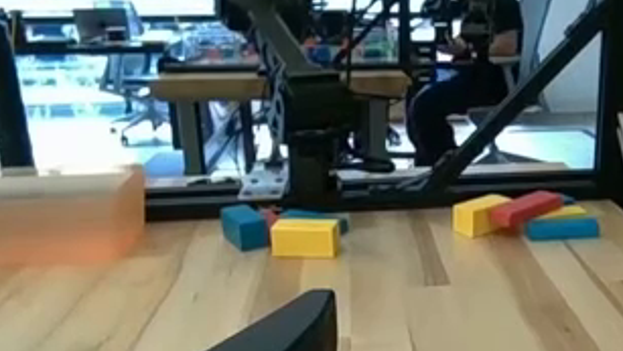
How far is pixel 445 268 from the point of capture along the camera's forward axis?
1.914ft

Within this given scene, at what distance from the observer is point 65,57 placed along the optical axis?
384.0 centimetres

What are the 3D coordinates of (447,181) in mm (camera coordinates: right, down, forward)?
(163, 7, 773)

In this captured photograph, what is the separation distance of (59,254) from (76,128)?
335.2cm

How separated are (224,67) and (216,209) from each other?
158.0cm

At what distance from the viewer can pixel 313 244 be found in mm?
642

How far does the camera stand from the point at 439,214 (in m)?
0.727

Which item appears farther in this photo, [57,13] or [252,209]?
[57,13]

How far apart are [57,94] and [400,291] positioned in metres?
3.647

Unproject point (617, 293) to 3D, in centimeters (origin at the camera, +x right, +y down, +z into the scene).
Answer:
(25.0, 9.6, 49.9)

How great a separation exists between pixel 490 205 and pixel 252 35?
36.6 cm

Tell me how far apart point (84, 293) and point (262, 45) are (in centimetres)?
35.6

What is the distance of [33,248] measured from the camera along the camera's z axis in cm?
68.2

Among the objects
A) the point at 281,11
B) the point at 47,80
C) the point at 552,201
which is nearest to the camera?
the point at 552,201

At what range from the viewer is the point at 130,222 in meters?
0.713

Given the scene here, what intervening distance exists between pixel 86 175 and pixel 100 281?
0.462 feet

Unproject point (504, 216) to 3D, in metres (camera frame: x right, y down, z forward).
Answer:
(0.203, 0.042, 0.669)

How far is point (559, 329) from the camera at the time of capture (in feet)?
1.501

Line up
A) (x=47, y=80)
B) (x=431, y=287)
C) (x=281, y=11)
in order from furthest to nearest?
1. (x=47, y=80)
2. (x=281, y=11)
3. (x=431, y=287)

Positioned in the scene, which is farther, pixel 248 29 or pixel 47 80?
pixel 47 80

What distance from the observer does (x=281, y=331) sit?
8.8 centimetres

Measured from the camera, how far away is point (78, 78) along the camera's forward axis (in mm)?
3866

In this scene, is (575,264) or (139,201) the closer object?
(575,264)
